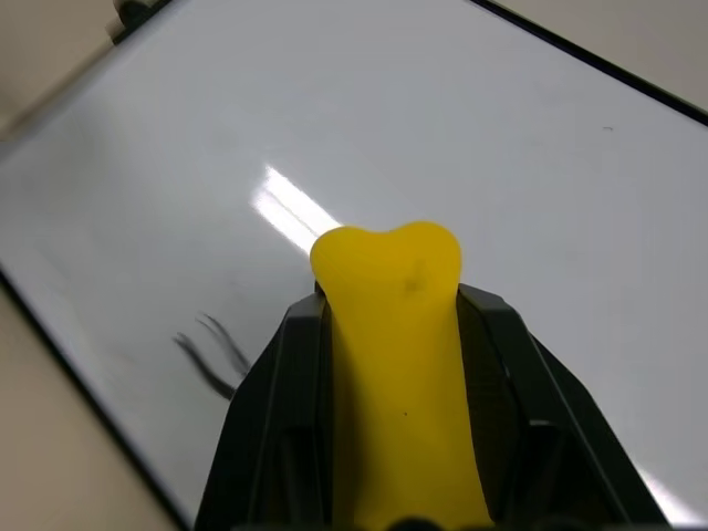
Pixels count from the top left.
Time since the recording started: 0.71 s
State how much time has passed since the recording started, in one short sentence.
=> 0.71 s have passed since the recording started.
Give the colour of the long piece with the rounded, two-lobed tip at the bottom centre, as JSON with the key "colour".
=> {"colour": "yellow"}
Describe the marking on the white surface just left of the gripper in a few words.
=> dark, curved strokes
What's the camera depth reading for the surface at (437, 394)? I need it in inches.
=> around 3.4 inches
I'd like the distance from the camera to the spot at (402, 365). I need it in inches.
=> around 3.5 inches
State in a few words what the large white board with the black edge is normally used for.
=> writing with dry-erase markers
